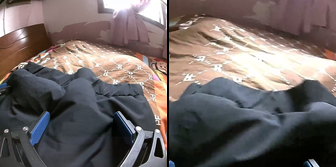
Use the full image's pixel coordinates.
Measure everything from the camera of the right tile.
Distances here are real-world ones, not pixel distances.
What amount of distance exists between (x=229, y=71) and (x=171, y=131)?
0.892 ft

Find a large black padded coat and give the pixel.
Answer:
[257, 138]

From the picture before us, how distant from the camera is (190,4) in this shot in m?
0.91

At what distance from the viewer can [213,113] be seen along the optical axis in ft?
0.41

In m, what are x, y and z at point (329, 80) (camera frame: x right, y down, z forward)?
(0.237, -0.019, 0.459)

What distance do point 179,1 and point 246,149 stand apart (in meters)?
1.08

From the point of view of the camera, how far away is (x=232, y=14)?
0.97 meters

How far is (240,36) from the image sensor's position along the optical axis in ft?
2.27

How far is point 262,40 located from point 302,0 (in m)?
0.41

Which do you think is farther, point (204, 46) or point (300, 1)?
point (300, 1)

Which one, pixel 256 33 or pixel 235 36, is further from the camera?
pixel 256 33

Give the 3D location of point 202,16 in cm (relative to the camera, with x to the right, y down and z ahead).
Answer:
(-25.1, -36.6, 78.1)

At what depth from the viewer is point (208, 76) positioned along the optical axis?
13.83 inches

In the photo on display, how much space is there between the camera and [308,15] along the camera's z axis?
0.89 meters

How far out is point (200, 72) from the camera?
0.37m

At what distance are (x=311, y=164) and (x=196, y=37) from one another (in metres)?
0.62

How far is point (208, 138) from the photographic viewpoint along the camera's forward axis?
11.4 cm

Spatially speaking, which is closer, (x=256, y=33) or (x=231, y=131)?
(x=231, y=131)
